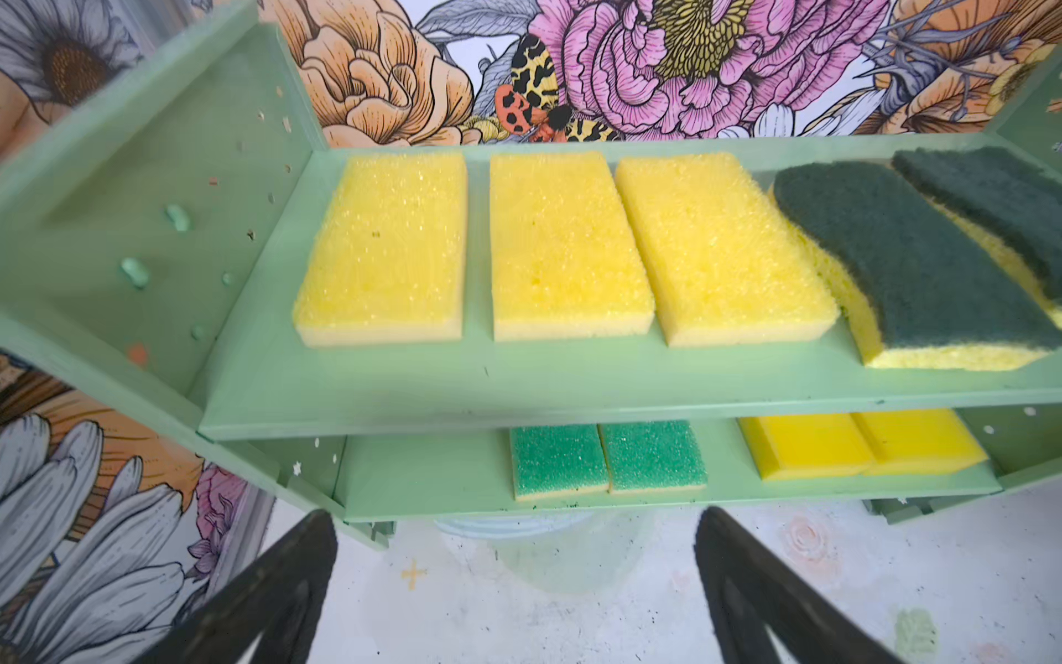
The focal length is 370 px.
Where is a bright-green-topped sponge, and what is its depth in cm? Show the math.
Pixel: (558, 457)
Edges: (512, 464), (603, 457)
Span in the image = √((603 − 512)² + (464 − 457)²) = 91 px
True span ≈ 6.5 cm
Depth = focal length × true span ÷ span in the image = 370 × 6.5 ÷ 91 = 26.4 cm
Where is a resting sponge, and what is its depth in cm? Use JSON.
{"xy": [935, 307], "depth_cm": 14.7}
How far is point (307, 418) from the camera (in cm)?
14.9
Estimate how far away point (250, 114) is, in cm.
20.1
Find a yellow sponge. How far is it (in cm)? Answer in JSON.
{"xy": [739, 289], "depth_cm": 16.0}
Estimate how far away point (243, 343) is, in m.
0.17
